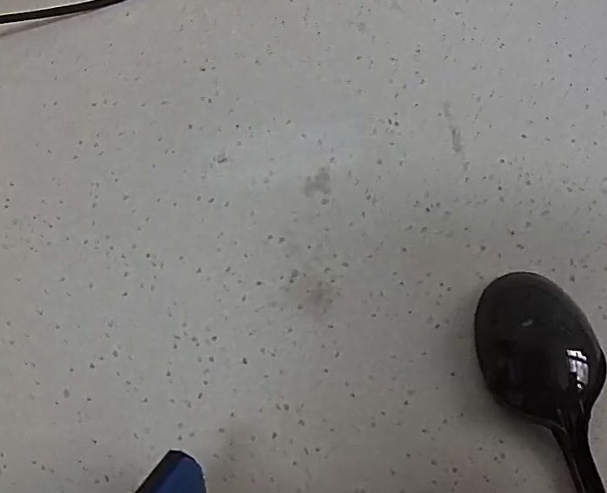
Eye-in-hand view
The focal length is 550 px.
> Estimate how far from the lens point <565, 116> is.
About 15.2 centimetres.
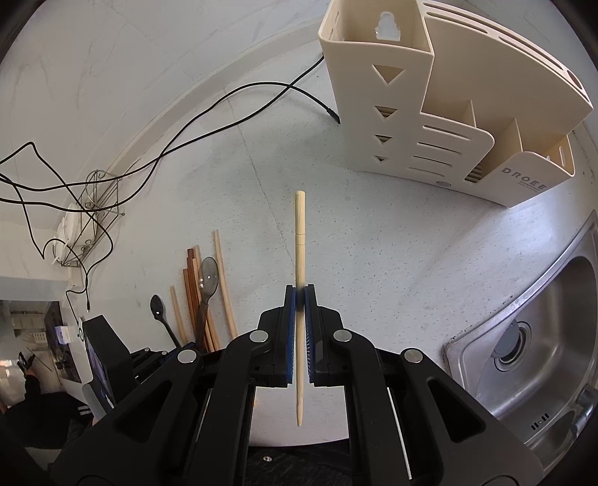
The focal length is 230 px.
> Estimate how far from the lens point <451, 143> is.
About 12.9 centimetres.
